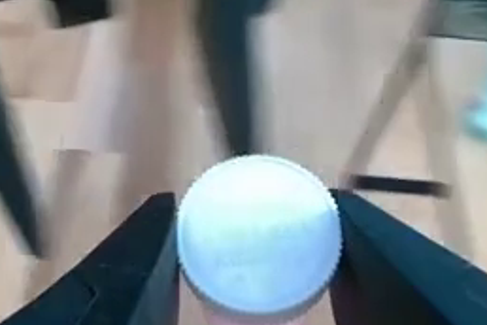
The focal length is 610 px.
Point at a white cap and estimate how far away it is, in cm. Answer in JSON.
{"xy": [259, 225], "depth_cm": 9.4}
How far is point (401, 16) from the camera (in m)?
0.518
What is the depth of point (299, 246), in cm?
9.3
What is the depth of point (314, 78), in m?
0.474
